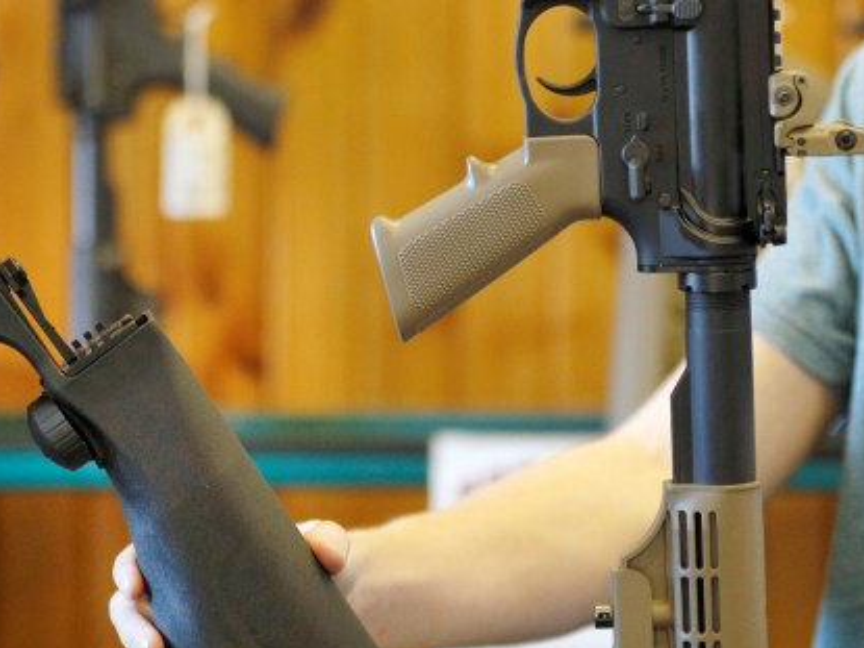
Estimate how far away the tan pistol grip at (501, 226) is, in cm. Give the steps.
Edges: (383, 285), (597, 145)
Actual span: about 12.1 cm
Apparent span = sqrt((597 - 383)^2 + (285 - 145)^2) = 256 px
Focal length: about 3920 px
Distance = focal length * actual span / apparent span = 3920 * 12.1 / 256 = 185.3 cm
